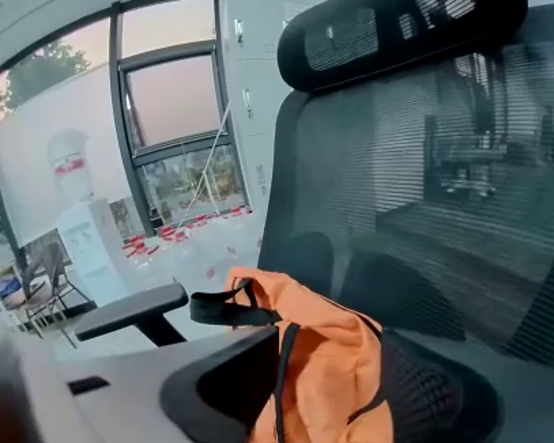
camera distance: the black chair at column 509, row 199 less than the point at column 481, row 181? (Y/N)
Y.
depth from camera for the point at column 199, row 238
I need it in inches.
About 53.6 in.
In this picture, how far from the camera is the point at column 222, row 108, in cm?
About 183.9 cm.
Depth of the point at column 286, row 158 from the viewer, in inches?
About 16.1 in.
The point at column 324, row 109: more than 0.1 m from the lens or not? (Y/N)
Y.
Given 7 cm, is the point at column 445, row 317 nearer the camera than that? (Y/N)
N.
